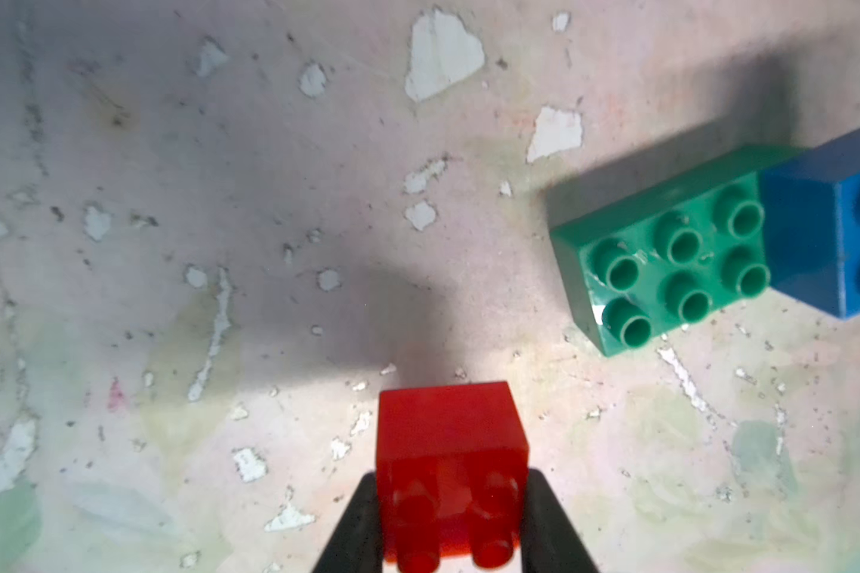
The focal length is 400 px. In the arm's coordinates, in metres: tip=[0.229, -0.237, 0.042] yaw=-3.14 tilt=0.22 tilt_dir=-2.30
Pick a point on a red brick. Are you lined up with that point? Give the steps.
Red brick: at (450, 441)
Where the gripper would land: (452, 476)
Error right in the picture ≈ -0.002 m
Error up in the picture ≈ 0.015 m
Picture right, in the arm's axes = (cos(yaw), sin(yaw)) = (cos(-3.14), sin(-3.14)) = (-1.000, -0.002)
Picture up, in the arm's axes = (-sin(yaw), cos(yaw)) = (0.002, -1.000)
Move = error right × picture right + error up × picture up = -0.002 × (-1.000, -0.002) + 0.015 × (0.002, -1.000) = (0.002, -0.015) m
New position = tip + move = (0.229, -0.237) + (0.002, -0.015) = (0.231, -0.252) m
Length of the move = √(0.002² + (-0.015)²) = 0.015 m
Lined up (within 0.02 m)? 0.015 < 0.02, so yes
